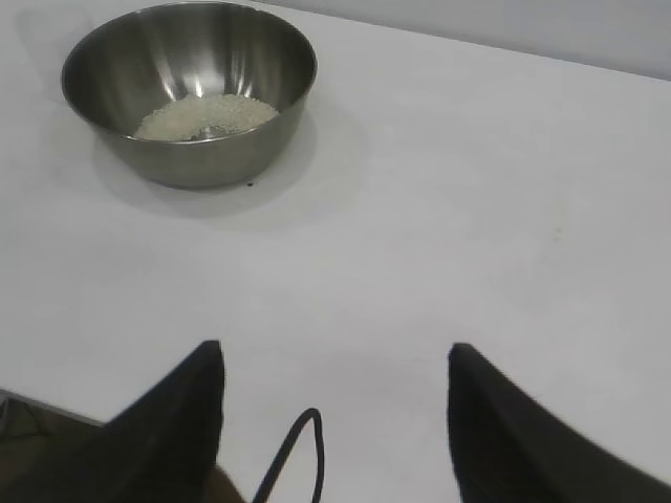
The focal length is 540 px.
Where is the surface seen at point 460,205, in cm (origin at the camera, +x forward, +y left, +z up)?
(46.7, -10.6, 3.0)

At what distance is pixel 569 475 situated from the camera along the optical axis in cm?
7.2

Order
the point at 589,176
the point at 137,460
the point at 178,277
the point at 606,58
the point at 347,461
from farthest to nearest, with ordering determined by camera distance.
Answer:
1. the point at 606,58
2. the point at 589,176
3. the point at 178,277
4. the point at 347,461
5. the point at 137,460

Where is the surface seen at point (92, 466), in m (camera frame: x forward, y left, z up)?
(0.073, 0.033, -0.030)

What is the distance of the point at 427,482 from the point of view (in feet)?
1.041

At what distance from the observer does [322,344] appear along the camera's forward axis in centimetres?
37.4

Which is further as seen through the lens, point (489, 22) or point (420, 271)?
point (489, 22)

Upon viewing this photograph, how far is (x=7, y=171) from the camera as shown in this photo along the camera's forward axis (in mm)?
475

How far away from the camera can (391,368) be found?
0.364 m

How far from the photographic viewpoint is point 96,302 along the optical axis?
1.283 ft

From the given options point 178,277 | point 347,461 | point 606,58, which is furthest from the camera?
point 606,58

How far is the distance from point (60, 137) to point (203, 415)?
48.4 cm

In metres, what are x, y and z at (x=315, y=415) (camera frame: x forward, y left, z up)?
(0.341, 0.015, -0.111)

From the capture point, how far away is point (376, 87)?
0.582 m

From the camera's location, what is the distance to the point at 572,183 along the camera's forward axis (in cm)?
49.0

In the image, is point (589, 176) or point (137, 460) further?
point (589, 176)

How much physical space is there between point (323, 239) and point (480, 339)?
14.4 centimetres

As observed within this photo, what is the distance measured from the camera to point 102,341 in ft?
1.217

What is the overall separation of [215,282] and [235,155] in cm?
10.2

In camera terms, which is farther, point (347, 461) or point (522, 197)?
point (522, 197)

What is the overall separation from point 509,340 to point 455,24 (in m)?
0.460

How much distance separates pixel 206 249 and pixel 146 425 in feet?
1.149

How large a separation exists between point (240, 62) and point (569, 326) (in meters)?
0.387
